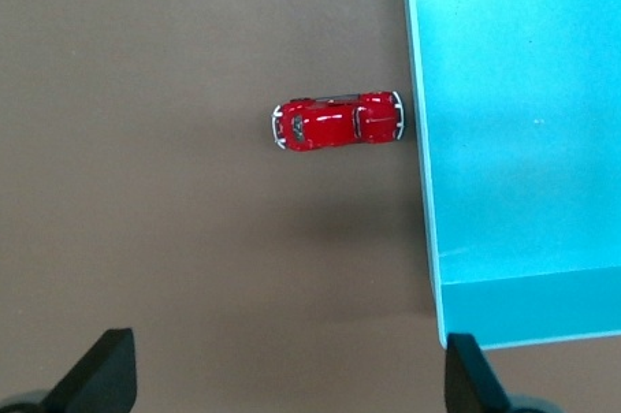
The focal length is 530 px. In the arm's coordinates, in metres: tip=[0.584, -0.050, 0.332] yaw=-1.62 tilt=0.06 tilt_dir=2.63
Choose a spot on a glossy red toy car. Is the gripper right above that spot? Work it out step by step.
Glossy red toy car: pixel (307, 123)
Going straight down, the gripper lands at: (325, 156)
Offset right in the picture ≈ -0.014 m
Offset up in the picture ≈ 0.035 m
Picture right, in the arm's axes = (cos(yaw), sin(yaw)) = (cos(-1.62), sin(-1.62)) = (-0.049, -0.999)
Picture up, in the arm's axes = (-sin(yaw), cos(yaw)) = (0.999, -0.049)
Move = offset right * picture right + offset up * picture up = -0.014 * (-0.049, -0.999) + 0.035 * (0.999, -0.049) = (0.036, 0.012) m
Target = tip + move = (0.584, -0.050) + (0.036, 0.012) = (0.620, -0.038) m
Length of the move = sqrt(0.036^2 + 0.012^2) = 0.038 m
Lined up (within 0.02 m)? 0.038 >= 0.02, so no
